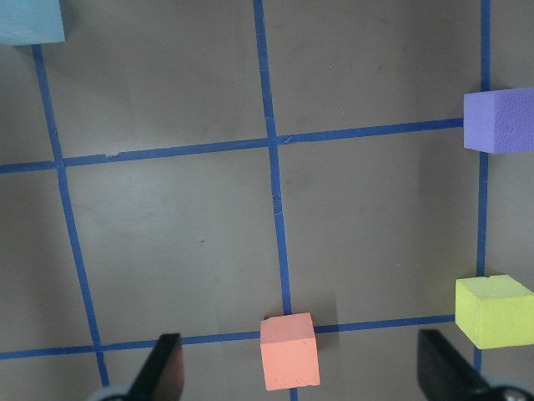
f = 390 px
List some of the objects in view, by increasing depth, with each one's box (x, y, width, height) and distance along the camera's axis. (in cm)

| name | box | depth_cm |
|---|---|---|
| light blue foam cube | [0, 0, 65, 45] | 34.5 |
| purple foam cube | [464, 88, 70, 66] | 36.6 |
| yellow-green foam cube | [456, 275, 78, 74] | 41.1 |
| orange foam cube | [260, 313, 60, 77] | 42.0 |

